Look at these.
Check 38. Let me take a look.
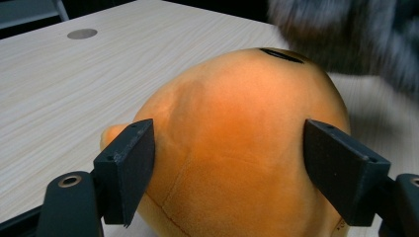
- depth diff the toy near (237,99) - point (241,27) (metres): -0.33
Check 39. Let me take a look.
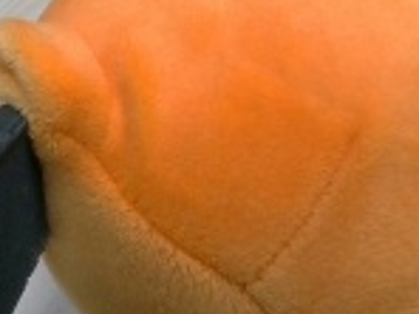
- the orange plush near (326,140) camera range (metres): 0.10
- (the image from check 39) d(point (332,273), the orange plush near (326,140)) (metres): 0.02
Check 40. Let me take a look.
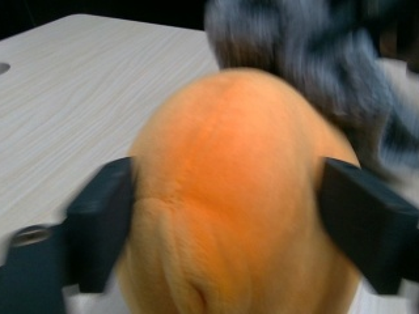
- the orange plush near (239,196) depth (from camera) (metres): 0.08
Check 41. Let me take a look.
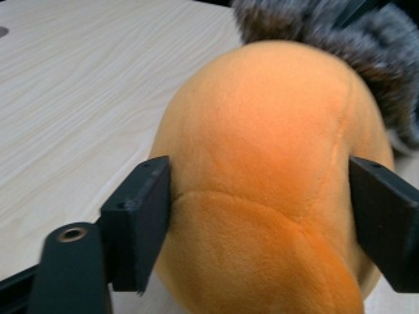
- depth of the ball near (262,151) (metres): 0.08
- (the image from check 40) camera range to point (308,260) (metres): 0.09
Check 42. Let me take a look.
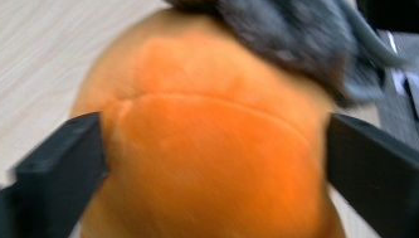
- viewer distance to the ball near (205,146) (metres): 0.07
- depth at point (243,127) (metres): 0.08
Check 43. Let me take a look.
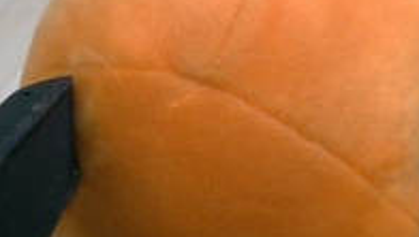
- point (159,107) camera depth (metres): 0.08
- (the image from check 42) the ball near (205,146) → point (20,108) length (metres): 0.19
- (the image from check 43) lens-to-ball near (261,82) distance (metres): 0.08
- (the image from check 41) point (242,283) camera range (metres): 0.08
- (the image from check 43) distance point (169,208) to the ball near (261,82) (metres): 0.03
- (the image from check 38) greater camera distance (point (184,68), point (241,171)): point (184,68)
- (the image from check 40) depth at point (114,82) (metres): 0.34
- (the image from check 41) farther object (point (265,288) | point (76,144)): point (76,144)
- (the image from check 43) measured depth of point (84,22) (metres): 0.09
